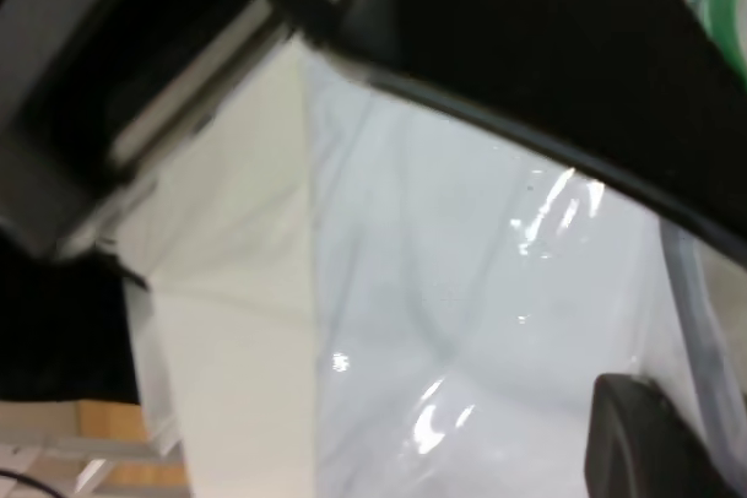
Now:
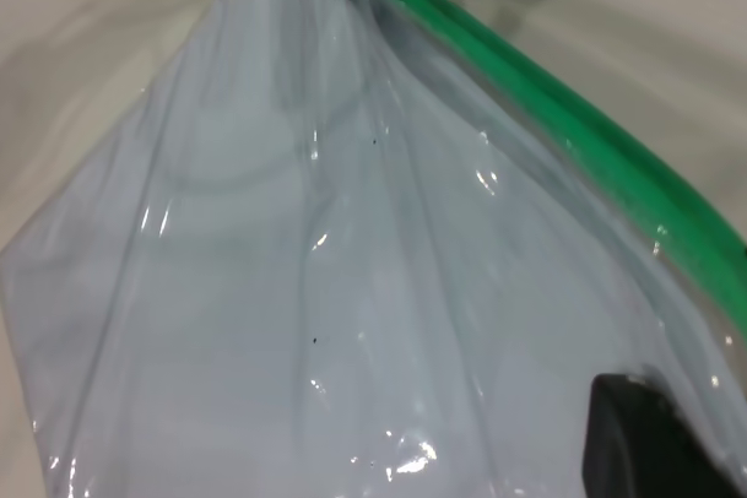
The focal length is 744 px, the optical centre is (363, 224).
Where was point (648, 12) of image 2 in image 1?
out of view
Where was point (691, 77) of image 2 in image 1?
out of view
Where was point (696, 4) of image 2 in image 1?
out of view
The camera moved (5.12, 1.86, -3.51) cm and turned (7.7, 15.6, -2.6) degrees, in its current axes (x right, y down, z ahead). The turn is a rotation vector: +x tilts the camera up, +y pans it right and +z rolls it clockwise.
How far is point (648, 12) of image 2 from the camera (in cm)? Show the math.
Same point in image 1: out of view, so can't triangulate
Depth ≈ 21.1 cm
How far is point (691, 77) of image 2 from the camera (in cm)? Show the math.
Same point in image 1: out of view, so can't triangulate
Depth ≈ 19.8 cm
